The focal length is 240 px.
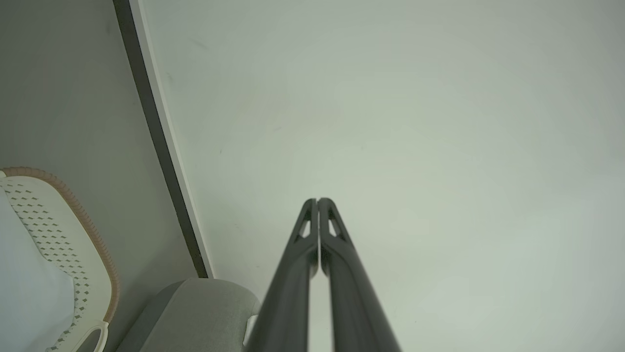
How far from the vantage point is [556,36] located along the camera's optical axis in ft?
1.672

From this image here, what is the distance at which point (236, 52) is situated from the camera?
1.857ft

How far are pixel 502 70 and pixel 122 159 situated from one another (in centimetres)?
95.9

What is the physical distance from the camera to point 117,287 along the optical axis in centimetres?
40.2

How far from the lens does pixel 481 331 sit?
1063 millimetres

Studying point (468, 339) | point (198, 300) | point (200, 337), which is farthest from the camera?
point (468, 339)

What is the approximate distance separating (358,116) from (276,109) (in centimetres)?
21.9

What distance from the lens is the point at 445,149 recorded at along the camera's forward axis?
660 mm

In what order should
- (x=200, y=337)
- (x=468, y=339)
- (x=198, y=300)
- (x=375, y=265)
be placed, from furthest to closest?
(x=468, y=339) > (x=375, y=265) > (x=198, y=300) > (x=200, y=337)

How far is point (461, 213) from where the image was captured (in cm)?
75.8

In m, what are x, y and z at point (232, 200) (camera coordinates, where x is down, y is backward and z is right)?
(0.047, -0.778, -0.263)

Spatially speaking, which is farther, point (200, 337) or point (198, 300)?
point (198, 300)

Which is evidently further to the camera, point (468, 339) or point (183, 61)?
point (468, 339)

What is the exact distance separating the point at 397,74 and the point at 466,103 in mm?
196

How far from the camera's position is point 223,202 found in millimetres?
784

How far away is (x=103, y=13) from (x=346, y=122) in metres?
0.613

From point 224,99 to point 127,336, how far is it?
65.0cm

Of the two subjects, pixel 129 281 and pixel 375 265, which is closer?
pixel 129 281

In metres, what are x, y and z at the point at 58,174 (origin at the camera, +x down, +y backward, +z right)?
(-0.021, -0.430, -0.487)

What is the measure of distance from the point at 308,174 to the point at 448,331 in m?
1.020

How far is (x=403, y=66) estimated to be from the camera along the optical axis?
56.7 cm

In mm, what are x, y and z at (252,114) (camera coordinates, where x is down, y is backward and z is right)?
(-193, -637, -162)

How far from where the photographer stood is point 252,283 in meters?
0.977
